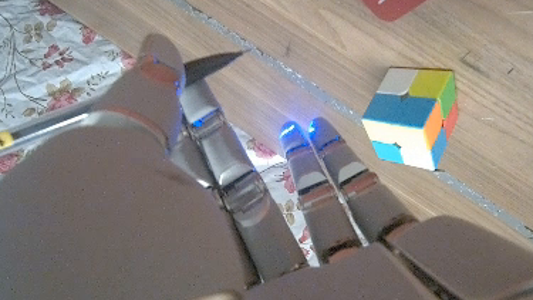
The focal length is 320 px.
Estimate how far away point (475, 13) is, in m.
0.182
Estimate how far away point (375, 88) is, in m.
0.284
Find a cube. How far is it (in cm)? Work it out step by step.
Location: (411, 113)
Edge pixels: (369, 105), (454, 123)
Apparent span = √((454 − 369)² + (123 − 105)²) = 87 px
Real span ≈ 6.5 cm
Depth = focal length × real span / apparent span = 320 × 6.5 / 87 = 23.9 cm
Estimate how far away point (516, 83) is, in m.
0.203
